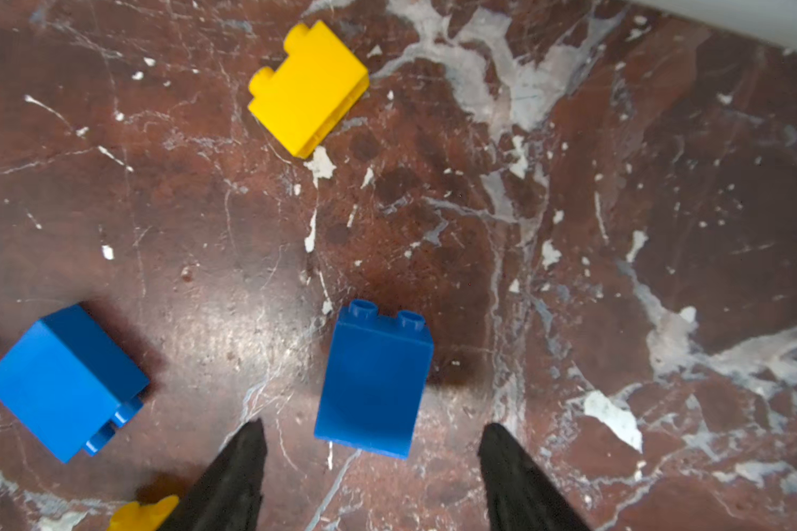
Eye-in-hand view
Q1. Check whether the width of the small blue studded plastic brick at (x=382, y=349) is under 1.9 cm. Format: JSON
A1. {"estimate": false}

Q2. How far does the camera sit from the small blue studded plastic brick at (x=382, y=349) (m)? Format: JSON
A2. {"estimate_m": 0.114}

